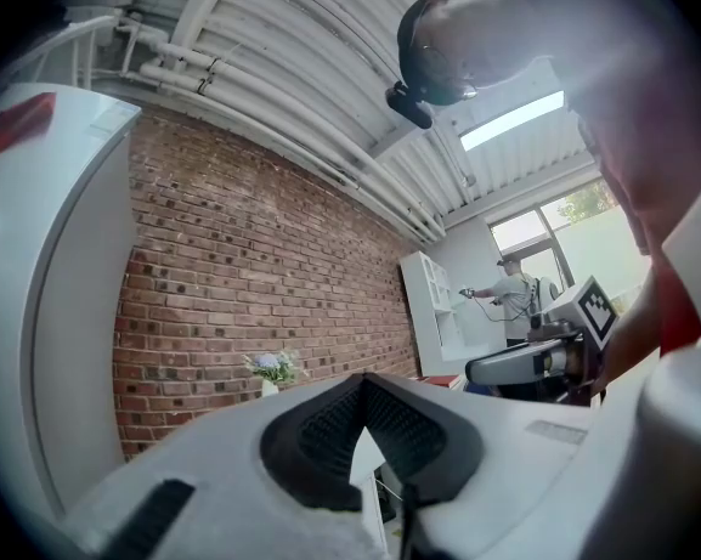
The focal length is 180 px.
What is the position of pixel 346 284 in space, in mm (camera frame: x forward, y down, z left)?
(1378, 36, 28)

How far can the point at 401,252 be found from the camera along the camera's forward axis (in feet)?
7.68

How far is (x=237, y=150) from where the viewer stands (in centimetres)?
102.9

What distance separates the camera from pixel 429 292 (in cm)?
178.1

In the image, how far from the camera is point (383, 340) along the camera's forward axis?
4.803 ft

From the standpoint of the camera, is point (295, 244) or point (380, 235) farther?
point (380, 235)

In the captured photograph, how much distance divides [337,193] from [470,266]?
7.328 ft

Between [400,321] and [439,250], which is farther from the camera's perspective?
[439,250]

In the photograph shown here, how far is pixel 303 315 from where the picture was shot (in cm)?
103.2

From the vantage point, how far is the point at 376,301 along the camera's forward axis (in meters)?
1.57

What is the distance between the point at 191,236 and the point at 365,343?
49.30 inches

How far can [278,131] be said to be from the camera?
1.12 meters

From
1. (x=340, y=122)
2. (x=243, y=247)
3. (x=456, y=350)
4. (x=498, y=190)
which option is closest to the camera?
(x=243, y=247)

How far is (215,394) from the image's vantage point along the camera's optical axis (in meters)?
0.59

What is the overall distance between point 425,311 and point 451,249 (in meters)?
1.57

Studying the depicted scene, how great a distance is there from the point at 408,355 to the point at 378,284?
2.497 feet

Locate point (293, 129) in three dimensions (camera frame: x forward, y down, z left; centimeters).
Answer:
(109.6, -109.7, 41.6)

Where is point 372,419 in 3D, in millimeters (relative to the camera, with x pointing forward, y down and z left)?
(92, 82, -13)

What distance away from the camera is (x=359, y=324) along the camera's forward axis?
1.33 metres

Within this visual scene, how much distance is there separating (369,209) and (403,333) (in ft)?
4.76

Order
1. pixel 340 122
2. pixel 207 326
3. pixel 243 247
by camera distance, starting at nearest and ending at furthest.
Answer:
pixel 207 326, pixel 243 247, pixel 340 122

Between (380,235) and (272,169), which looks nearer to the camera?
(272,169)

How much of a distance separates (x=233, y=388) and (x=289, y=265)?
0.72 meters
